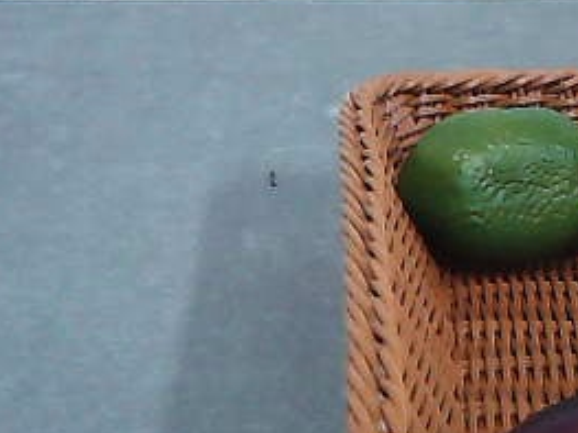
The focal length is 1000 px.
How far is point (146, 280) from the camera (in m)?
0.396
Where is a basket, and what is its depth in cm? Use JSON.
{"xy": [460, 357], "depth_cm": 33.4}
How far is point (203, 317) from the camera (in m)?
0.373
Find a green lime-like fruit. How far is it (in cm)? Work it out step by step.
Position in the image: (499, 183)
Opposite edges: (500, 109), (516, 262)
Apparent size = sqrt((516 - 500)^2 + (262 - 109)^2) = 154 px
Actual size: about 5.7 cm
Depth = focal length * actual size / apparent size = 1000 * 5.7 / 154 = 37.0 cm
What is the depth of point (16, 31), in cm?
65.1
